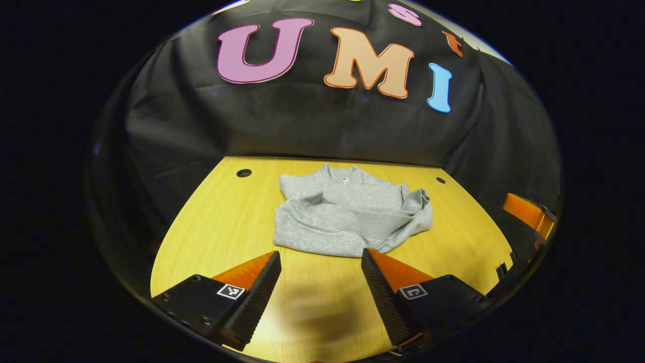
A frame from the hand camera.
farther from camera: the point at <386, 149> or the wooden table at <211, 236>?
The point at <386, 149>
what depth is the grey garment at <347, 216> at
Around 350 mm
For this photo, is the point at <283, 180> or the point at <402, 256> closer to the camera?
The point at <402, 256>
